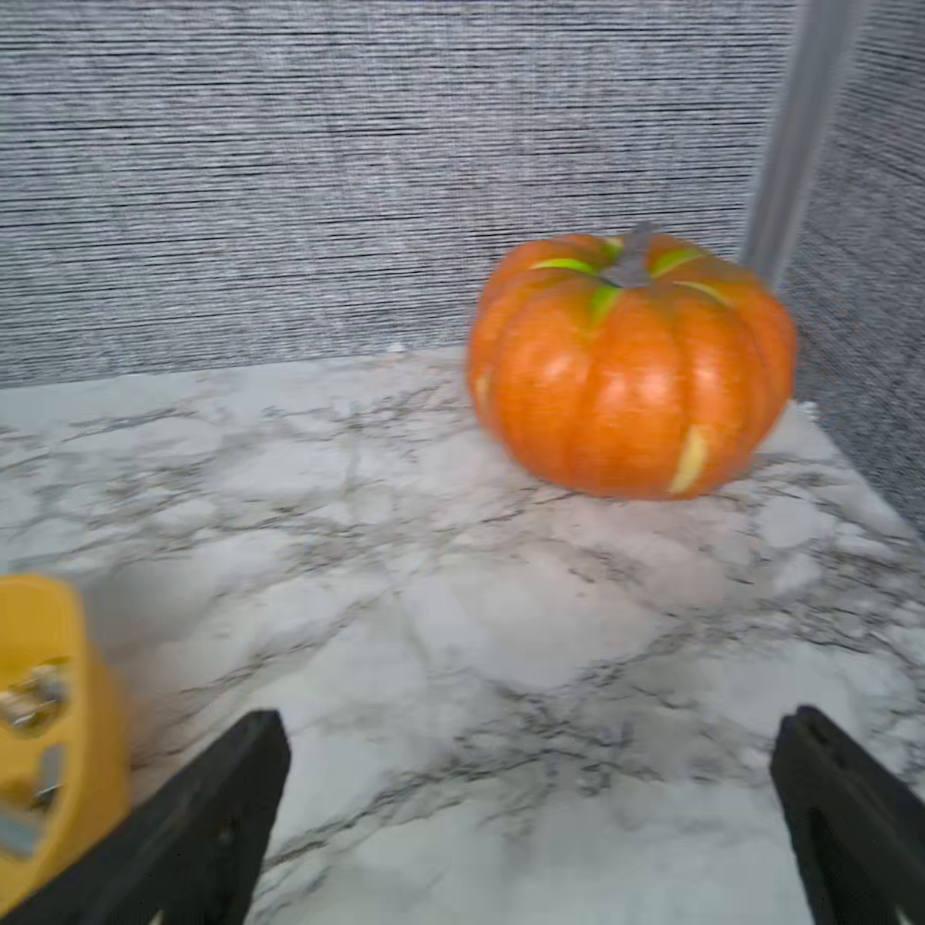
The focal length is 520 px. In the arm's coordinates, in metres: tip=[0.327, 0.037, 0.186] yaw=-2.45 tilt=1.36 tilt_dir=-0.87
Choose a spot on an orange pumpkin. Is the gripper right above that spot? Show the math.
Orange pumpkin: pixel (626, 375)
Spot straight below the gripper: below the picture
Gap right in the picture ≈ 0.047 m
Gap up in the picture ≈ 0.208 m
Picture right, in the arm's axes = (cos(yaw), sin(yaw)) = (cos(-2.45), sin(-2.45)) = (-0.770, -0.638)
Picture up, in the arm's axes = (-sin(yaw), cos(yaw)) = (0.638, -0.770)
Move = gap right · picture right + gap up · picture up = 0.047 · (-0.770, -0.638) + 0.208 · (0.638, -0.770) = (0.097, -0.190) m
Target = tip + move = (0.327, 0.037) + (0.097, -0.190) = (0.424, -0.153) m
Length of the move = √(0.097² + (-0.190)²) = 0.213 m
Lined up (within 0.02 m)? 0.213 ≥ 0.02, so no
